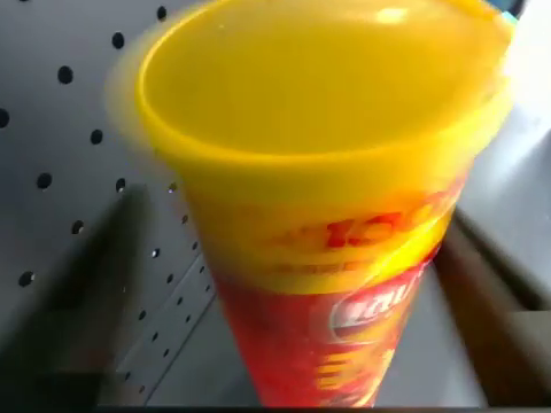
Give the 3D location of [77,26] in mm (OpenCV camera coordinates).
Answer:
(-66, -59, 121)

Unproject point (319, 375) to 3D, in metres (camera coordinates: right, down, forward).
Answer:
(0.013, 0.049, 0.110)

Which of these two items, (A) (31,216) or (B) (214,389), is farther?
(B) (214,389)

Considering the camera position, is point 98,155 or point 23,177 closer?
point 23,177

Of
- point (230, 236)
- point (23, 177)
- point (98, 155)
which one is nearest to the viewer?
point (230, 236)

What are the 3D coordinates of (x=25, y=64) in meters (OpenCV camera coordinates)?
(-0.076, -0.043, 0.110)

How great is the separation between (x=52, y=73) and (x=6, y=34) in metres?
0.017

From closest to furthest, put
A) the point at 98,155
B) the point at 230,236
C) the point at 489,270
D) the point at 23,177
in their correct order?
the point at 230,236 → the point at 489,270 → the point at 23,177 → the point at 98,155

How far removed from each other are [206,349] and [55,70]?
19.1 cm

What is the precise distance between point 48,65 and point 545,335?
150 millimetres

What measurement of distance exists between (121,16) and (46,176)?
0.064 m

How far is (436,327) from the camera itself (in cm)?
24.4

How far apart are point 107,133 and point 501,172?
326 mm

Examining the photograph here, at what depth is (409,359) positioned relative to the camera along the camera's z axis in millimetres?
231

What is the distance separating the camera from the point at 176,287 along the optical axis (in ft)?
0.720

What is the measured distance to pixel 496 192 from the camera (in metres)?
0.323

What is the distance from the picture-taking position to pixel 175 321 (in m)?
0.229

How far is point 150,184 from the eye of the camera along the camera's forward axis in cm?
17.5

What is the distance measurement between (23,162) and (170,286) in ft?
0.378

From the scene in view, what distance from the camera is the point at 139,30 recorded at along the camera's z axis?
143mm

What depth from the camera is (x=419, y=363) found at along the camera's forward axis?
0.229m

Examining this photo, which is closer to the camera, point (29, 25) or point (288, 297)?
point (288, 297)

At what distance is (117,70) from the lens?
0.139 metres
